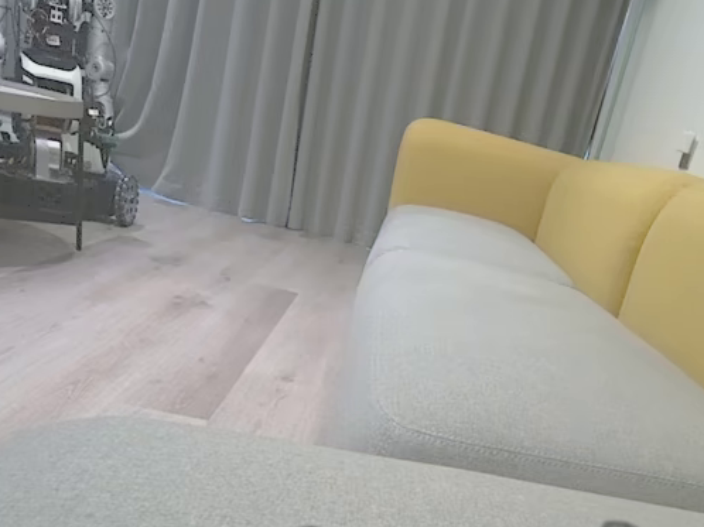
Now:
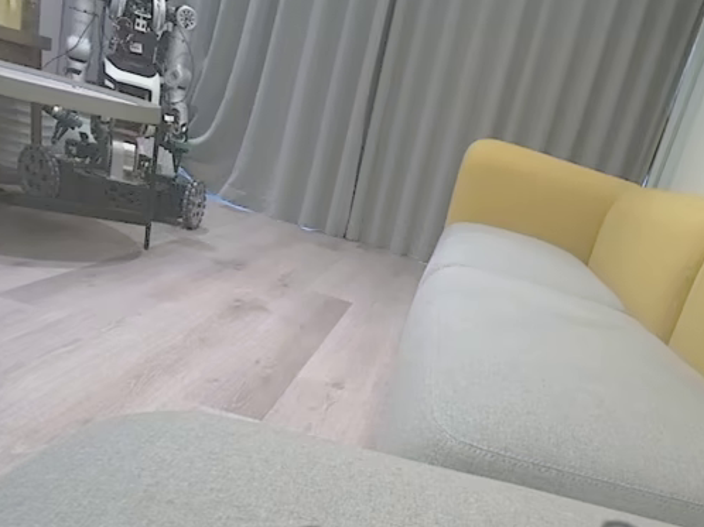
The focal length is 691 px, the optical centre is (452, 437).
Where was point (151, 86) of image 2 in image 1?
[72, 80]
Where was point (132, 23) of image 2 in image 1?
[47, 15]
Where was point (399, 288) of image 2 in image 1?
[344, 276]
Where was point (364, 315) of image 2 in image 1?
[310, 305]
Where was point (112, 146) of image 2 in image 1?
[35, 144]
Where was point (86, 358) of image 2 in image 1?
[20, 367]
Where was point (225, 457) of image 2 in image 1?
[153, 463]
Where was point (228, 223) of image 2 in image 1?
[164, 218]
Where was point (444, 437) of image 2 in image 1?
[392, 425]
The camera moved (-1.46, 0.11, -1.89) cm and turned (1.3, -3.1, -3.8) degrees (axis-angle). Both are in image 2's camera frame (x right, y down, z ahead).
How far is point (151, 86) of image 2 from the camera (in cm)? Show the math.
In image 1: (72, 80)
Lens distortion: too large to triangulate
Estimated depth ≈ 257.6 cm
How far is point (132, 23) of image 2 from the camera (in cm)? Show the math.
In image 1: (47, 15)
Lens distortion: too large to triangulate
Estimated depth ≈ 250.4 cm
